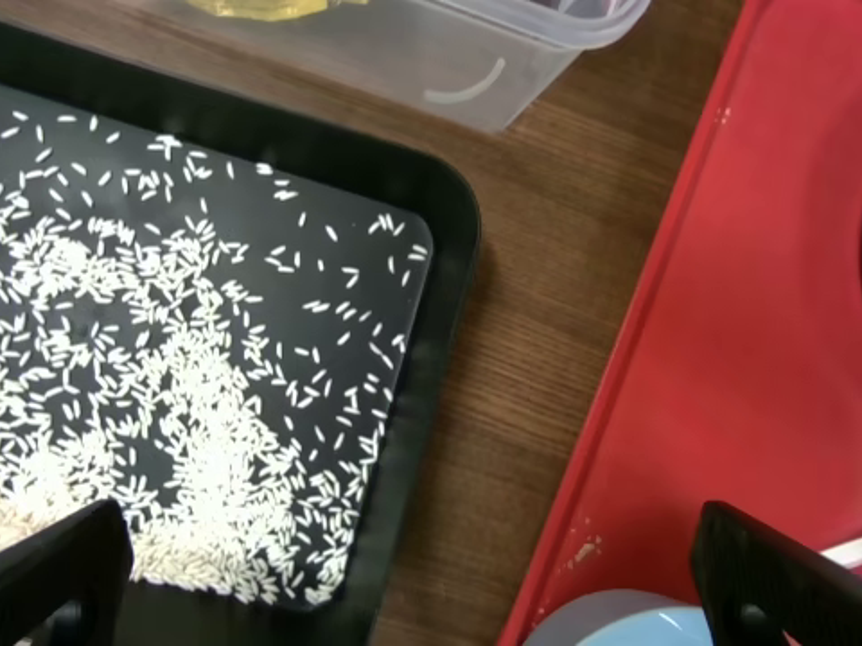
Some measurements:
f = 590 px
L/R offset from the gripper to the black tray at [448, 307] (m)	0.012 right
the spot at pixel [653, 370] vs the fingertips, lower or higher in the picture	higher
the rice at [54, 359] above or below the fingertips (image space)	above
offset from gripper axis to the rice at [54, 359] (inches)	5.3 left, then 1.4 down
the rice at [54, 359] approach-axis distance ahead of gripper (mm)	118
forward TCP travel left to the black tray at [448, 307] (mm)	121
